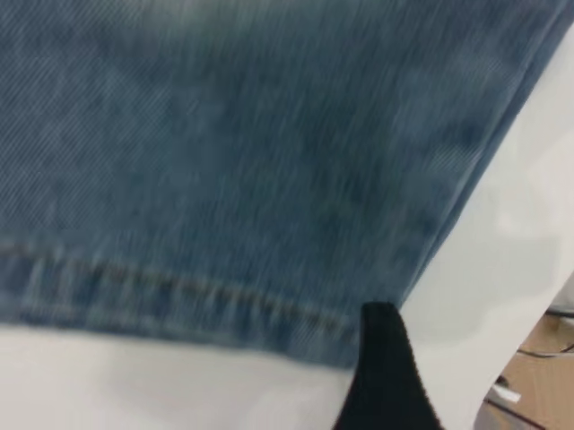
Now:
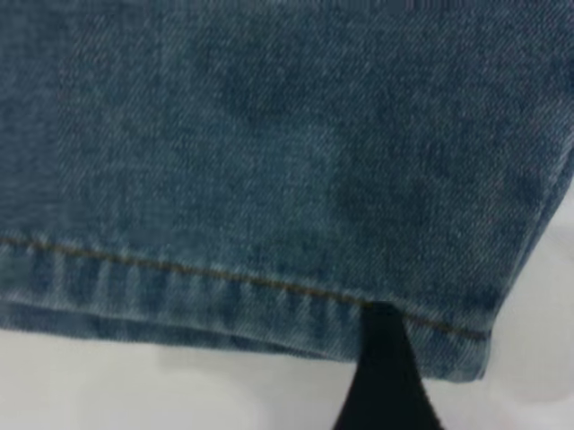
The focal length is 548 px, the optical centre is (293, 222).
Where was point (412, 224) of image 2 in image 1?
[331, 238]
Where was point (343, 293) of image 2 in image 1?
[268, 297]
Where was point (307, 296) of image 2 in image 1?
[234, 299]
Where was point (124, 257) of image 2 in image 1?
[57, 259]
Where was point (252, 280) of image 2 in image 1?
[184, 284]
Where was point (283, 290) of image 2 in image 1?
[213, 293]
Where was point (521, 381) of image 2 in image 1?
hidden
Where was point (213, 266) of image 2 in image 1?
[146, 269]
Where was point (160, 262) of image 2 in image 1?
[94, 264]
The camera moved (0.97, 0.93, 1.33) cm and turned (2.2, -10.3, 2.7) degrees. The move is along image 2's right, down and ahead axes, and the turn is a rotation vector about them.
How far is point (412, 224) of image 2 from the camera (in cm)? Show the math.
In image 1: (331, 238)
Lens distortion: small
Without the rotation = (331, 238) rotated by (-2.2, 10.3, -2.7) degrees = (434, 256)
Shift in y = 256 - 224 = 32 px
Pixels from centre = 256 - 222 = 34 px
Depth = (focal length × move down - pixels from centre × move ahead) / shift = (548 × 0.93 - 34 × 1.33) / 32 = (509.64 - 45.22) / 32 = 464.42 / 32 = 14.5 cm
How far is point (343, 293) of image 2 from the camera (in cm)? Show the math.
In image 1: (268, 297)
Lens distortion: small
Without the rotation = (268, 297) rotated by (-2.2, 10.3, -2.7) degrees = (371, 318)
Shift in x = 371 - 343 = 28 px
Pixels from centre = 371 - 293 = 78 px
Depth = (focal length × move right - pixels from centre × move ahead) / shift = (548 × 0.97 - 78 × 1.33) / 28 = (531.56 - 103.74) / 28 = 427.82 / 28 = 15.3 cm
